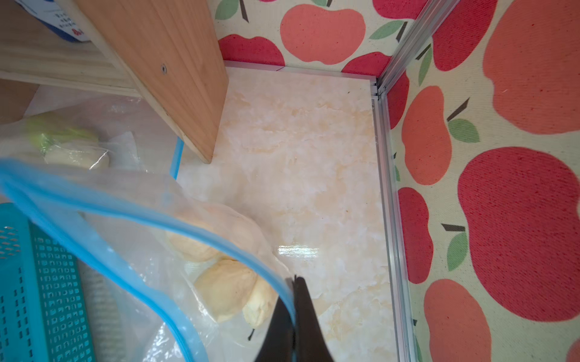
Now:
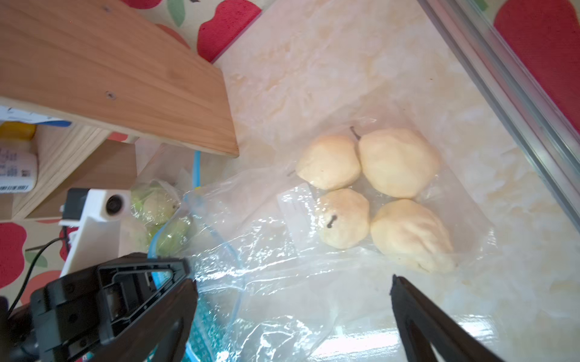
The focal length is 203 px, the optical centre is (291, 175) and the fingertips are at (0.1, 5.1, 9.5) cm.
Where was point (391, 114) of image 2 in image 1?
[339, 210]
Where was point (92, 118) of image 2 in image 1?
[143, 84]
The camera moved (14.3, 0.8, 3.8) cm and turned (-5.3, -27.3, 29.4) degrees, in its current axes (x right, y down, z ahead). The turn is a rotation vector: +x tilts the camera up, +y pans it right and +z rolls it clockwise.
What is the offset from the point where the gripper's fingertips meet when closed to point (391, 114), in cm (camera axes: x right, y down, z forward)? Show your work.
In image 1: (339, 210)
Lens distortion: small
With the camera's turn undone = (339, 210) rotated by (5.3, 27.3, -29.4) degrees = (470, 133)
Disparity in x = 470 - 391 = 79 px
Pixels from centre = 470 - 291 = 179 px
Depth = (focal length · move right - pixels from centre · move ahead) / disparity = (203 · 14.3 - 179 · 3.8) / 79 = (2902.9 - 680.2) / 79 = 2222.7 / 79 = 28.1 cm
Right of the camera ≈ 13.9 cm
Down from the camera ≈ -7.8 cm
Offset = (right, down, depth) - fingertips = (13.9, -7.8, 28.1) - (0.1, 5.1, 9.5) = (13.8, -12.9, 18.6) cm
Between the fingers? no
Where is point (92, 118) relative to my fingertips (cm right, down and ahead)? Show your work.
In image 1: (143, 84)
Lens distortion: small
With the camera's turn undone = (143, 84) rotated by (5.3, 27.3, -29.4) degrees = (231, 132)
Disparity in x = 231 - 92 = 139 px
Pixels from centre = 231 - 291 = -60 px
Depth = (focal length · move right - pixels from centre · move ahead) / disparity = (203 · 14.3 - (-60) · 3.8) / 139 = (2902.9 - (-228)) / 139 = 3130.9 / 139 = 22.5 cm
Right of the camera ≈ -22.1 cm
Down from the camera ≈ -5.9 cm
Offset = (right, down, depth) - fingertips = (-22.1, -5.9, 22.5) - (0.1, 5.1, 9.5) = (-22.2, -11.0, 13.0) cm
Between the fingers? no
